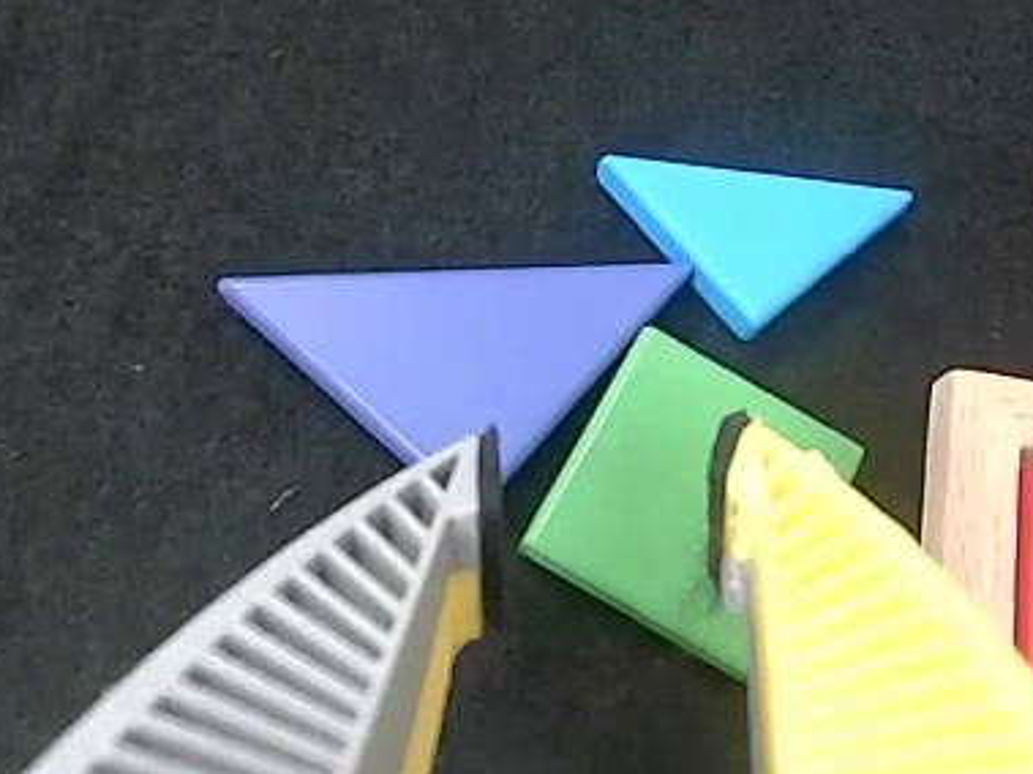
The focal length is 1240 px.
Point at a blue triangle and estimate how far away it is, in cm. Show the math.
Pixel: (761, 235)
Edges: (737, 333), (756, 173)
Size in the image = √((756 − 737)² + (333 − 173)²) = 161 px
Actual size ≈ 2.5 cm
Distance = focal length × actual size / size in the image = 1240 × 2.5 / 161 = 19.3 cm
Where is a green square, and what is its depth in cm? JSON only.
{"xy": [622, 527], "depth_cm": 16.4}
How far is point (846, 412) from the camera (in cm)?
18.2
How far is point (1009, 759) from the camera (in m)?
0.086
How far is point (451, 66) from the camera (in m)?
0.197
